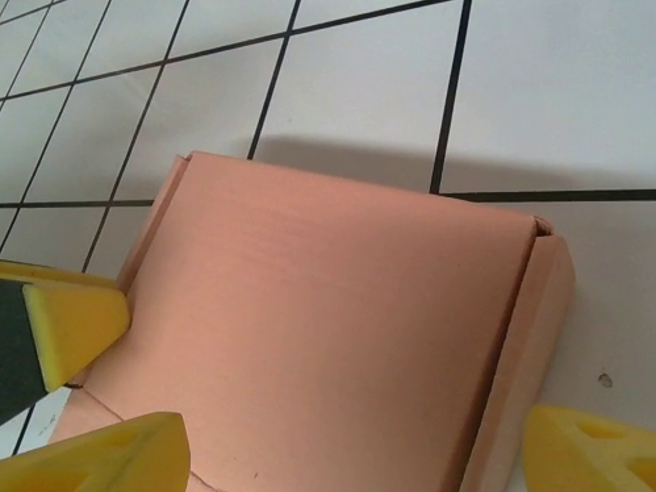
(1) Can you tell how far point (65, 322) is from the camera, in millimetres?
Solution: around 169 mm
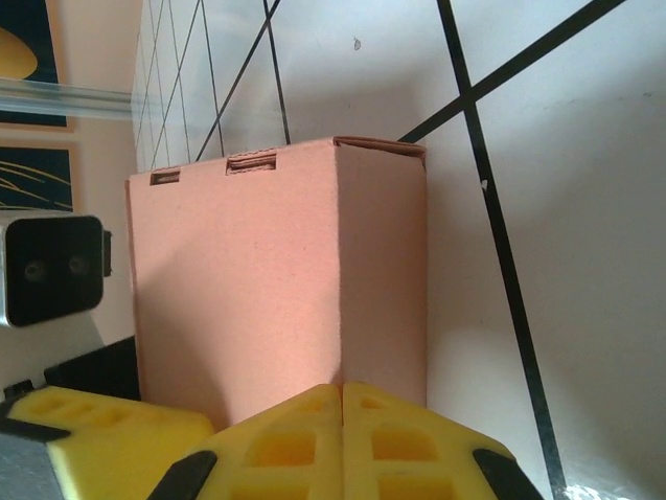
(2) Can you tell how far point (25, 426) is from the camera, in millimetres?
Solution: around 111 mm
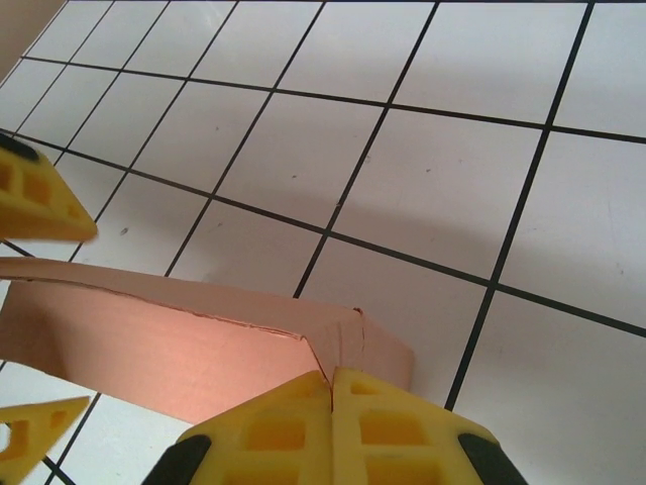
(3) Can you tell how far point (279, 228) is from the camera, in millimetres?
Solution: around 262 mm
